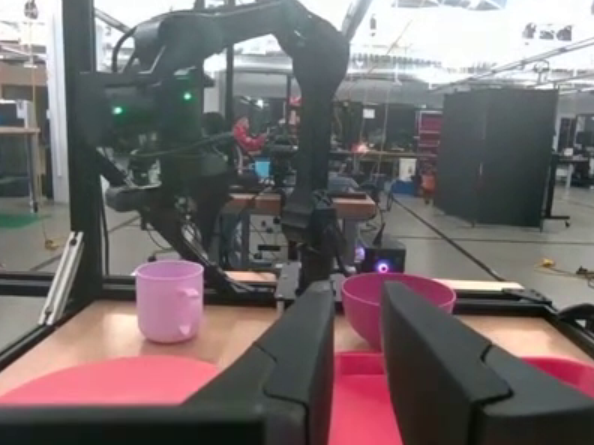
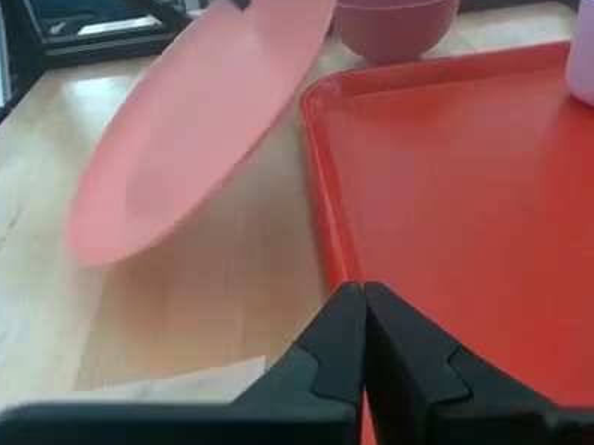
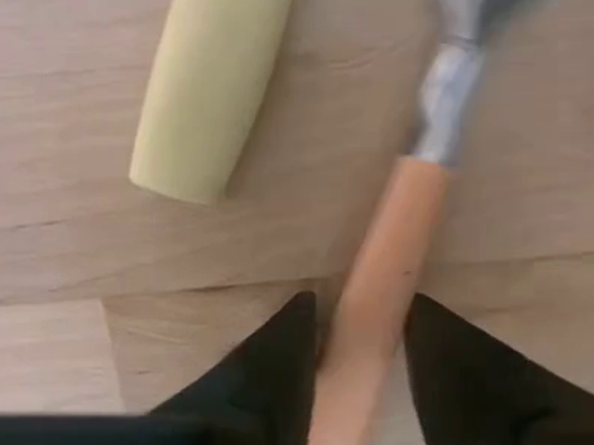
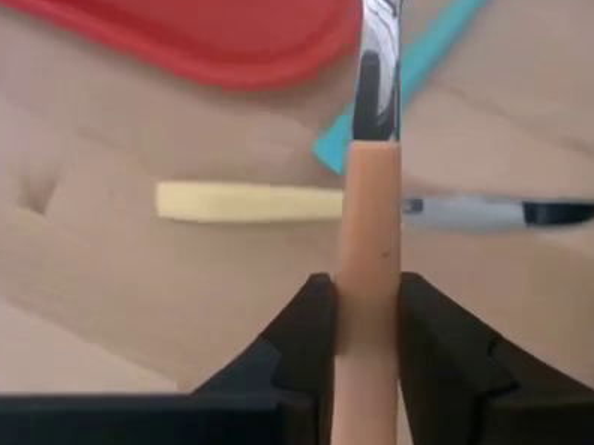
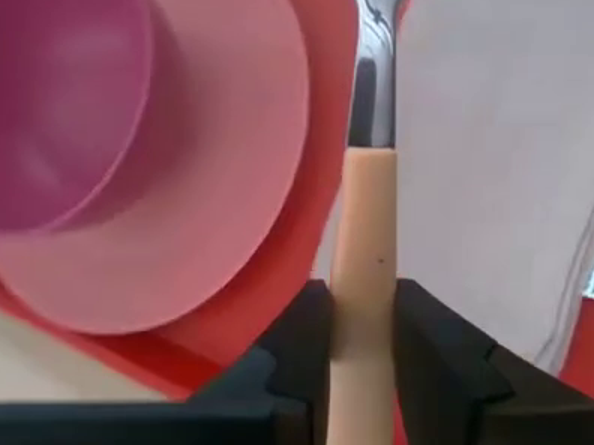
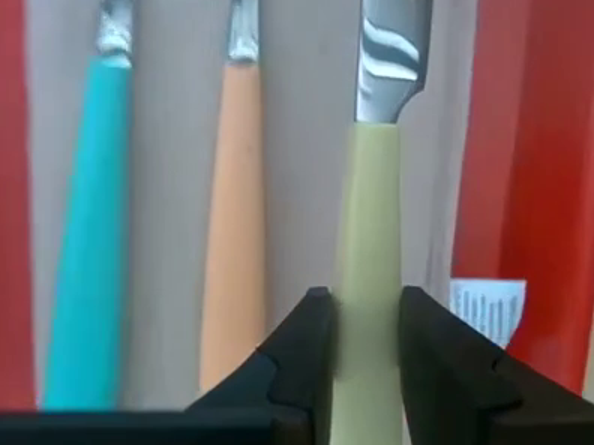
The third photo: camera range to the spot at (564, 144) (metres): 0.10
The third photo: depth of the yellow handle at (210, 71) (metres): 0.09
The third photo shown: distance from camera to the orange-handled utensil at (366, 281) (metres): 0.09
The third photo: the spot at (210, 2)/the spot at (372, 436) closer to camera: spot at (210, 2)
